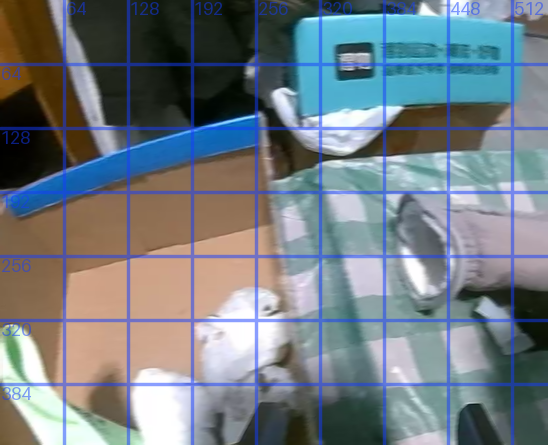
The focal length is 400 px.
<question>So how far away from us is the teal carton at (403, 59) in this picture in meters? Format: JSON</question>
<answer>{"result_m": 0.492}</answer>
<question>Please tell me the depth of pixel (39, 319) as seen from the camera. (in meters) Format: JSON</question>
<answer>{"result_m": 0.293}</answer>
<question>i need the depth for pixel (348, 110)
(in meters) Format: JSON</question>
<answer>{"result_m": 0.523}</answer>
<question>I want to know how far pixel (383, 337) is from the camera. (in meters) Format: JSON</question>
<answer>{"result_m": 0.253}</answer>
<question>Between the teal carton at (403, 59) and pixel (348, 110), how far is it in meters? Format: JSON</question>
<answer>{"result_m": 0.104}</answer>
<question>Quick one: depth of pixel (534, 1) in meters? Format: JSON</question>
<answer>{"result_m": 1.315}</answer>
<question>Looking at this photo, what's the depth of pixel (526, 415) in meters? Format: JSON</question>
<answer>{"result_m": 0.208}</answer>
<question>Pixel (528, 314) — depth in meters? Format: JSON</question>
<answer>{"result_m": 0.236}</answer>
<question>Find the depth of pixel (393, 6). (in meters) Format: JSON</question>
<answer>{"result_m": 0.494}</answer>
